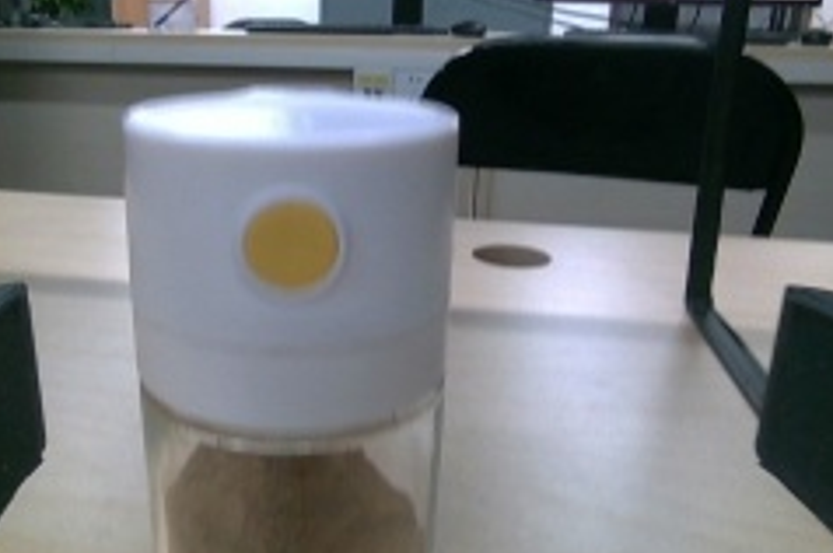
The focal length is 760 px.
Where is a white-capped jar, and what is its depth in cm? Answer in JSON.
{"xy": [288, 183], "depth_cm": 11.2}
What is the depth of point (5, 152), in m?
1.779
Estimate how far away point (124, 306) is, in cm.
40.0
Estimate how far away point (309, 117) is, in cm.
13.1
